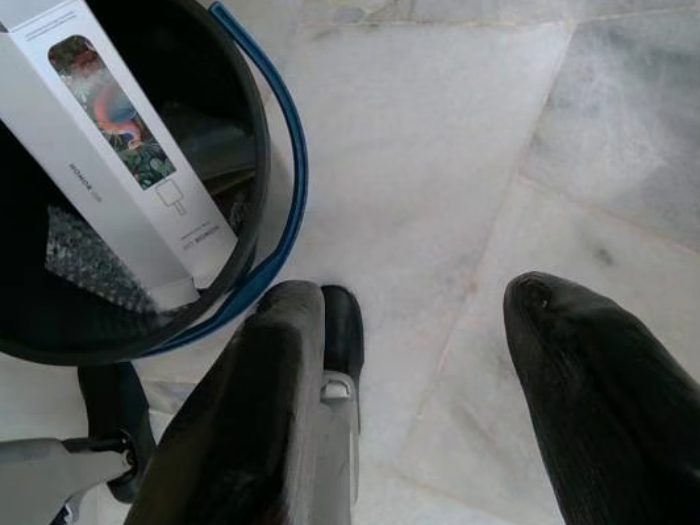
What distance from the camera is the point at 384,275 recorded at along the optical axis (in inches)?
25.28

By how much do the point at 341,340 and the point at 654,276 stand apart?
1.259 ft

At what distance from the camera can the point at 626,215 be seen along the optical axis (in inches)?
24.77

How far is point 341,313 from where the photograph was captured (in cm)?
60.5

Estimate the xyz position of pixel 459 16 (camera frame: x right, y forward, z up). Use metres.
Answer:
(0.130, 0.624, 0.291)

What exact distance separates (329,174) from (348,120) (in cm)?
6.8

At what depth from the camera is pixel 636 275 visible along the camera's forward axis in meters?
0.633

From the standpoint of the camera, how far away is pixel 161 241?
507 millimetres

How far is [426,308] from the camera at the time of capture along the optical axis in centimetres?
64.2

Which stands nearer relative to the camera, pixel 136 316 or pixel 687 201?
pixel 136 316

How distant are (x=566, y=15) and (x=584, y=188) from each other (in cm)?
20.5

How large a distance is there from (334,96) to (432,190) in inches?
6.37

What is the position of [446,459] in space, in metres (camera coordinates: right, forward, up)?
(0.118, 0.649, -0.242)

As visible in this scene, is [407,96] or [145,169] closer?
[145,169]

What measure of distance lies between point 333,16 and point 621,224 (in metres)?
0.425

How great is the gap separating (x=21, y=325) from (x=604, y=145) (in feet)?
2.065

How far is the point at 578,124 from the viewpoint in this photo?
0.625 meters

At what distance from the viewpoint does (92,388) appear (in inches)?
24.61

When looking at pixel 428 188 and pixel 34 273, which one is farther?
pixel 428 188

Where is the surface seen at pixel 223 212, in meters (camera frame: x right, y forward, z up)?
(-0.131, 0.548, 0.052)

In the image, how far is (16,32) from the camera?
37.6 cm
